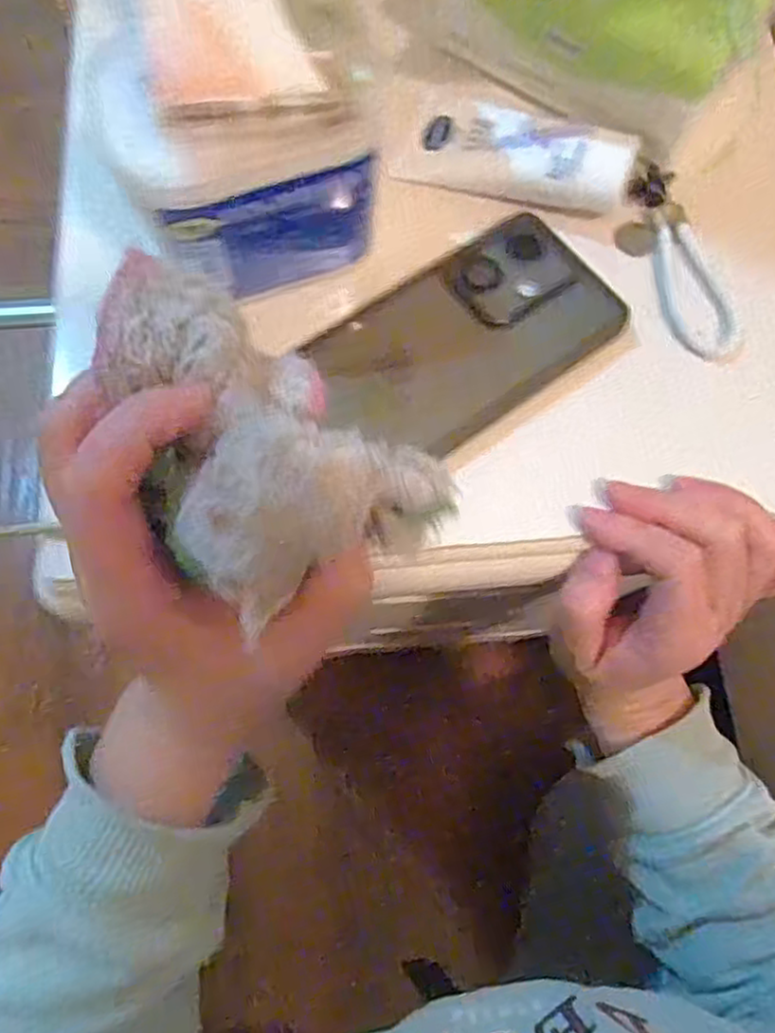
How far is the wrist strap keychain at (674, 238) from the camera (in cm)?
32.2
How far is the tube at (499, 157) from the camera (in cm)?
33.3
